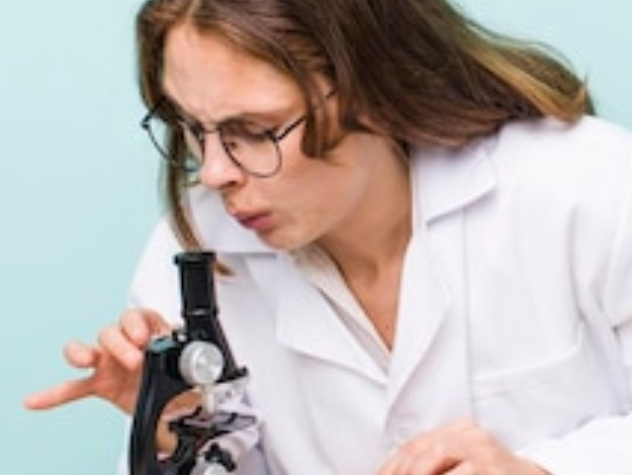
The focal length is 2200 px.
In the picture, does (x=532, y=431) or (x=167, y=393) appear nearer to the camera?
(x=167, y=393)

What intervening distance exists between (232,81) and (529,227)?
0.35m

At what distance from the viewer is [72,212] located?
111 inches

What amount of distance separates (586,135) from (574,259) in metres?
0.14

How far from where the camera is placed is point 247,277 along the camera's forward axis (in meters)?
2.31

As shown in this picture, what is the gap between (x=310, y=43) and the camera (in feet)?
6.90

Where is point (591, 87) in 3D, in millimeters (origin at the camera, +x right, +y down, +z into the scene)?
(333, -181, 2646)

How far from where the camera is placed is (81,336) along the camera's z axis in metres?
2.85

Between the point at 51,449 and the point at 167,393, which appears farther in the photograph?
the point at 51,449

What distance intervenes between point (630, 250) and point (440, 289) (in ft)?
0.65

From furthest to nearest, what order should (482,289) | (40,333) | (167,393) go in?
(40,333), (482,289), (167,393)

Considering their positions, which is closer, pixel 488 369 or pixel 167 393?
pixel 167 393

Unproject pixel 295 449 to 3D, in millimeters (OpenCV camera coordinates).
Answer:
(-21, 220, 2308)

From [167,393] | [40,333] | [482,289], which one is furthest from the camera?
[40,333]

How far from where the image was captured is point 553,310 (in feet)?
7.22

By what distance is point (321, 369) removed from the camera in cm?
227

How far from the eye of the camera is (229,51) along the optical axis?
2.06 meters

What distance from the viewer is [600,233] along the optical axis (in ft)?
7.07

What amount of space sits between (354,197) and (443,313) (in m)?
0.15

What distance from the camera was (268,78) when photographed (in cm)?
207

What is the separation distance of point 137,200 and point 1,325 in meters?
0.24

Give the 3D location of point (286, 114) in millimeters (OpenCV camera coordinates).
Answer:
(-27, -114, 2060)

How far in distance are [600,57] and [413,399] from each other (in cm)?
61
